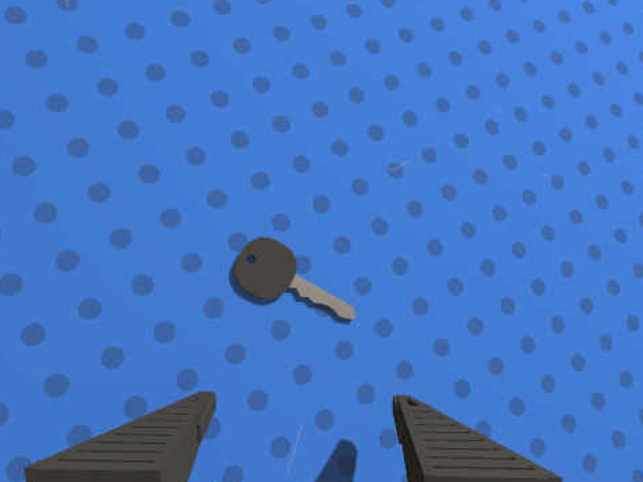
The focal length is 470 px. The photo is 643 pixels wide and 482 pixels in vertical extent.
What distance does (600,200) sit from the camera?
248 millimetres

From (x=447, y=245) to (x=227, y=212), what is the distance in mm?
102

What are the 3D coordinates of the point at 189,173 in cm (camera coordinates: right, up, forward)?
(-5.5, 2.8, 19.7)

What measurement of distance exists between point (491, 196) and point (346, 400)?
119 millimetres

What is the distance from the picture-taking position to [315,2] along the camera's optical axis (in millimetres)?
227

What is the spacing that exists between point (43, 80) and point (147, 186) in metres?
0.059

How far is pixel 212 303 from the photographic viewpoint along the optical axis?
0.626ft

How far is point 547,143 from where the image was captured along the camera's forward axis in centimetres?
24.6

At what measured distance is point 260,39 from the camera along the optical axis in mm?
216

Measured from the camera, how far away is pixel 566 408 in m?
0.222

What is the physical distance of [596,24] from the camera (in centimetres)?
27.0

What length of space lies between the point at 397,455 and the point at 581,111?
20.3 centimetres

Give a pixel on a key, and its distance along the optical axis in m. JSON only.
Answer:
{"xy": [280, 276], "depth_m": 0.196}

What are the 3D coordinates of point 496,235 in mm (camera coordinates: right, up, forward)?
(85, 3, 229)

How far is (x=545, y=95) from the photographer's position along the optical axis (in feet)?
0.825
